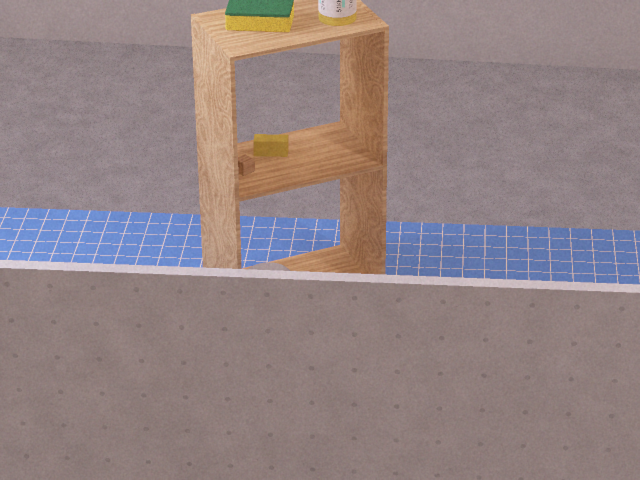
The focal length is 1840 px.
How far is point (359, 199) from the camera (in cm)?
319.5
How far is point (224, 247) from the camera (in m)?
3.085
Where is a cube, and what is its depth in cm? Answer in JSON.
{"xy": [245, 165], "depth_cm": 302.7}
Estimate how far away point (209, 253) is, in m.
3.173
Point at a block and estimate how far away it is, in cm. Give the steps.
Pixel: (270, 145)
Edge pixels: (253, 145), (287, 145)
Size in pixels = 287 - 253 = 34 px
Physical size ≈ 5.7 cm
Distance = focal length × physical size / size in pixels = 1840 × 5.7 / 34 = 308.5 cm
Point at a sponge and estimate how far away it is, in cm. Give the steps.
Pixel: (259, 15)
Edge pixels: (225, 16), (293, 16)
Size in pixels = 293 - 225 = 68 px
Physical size ≈ 10.8 cm
Distance = focal length × physical size / size in pixels = 1840 × 10.8 / 68 = 292.2 cm
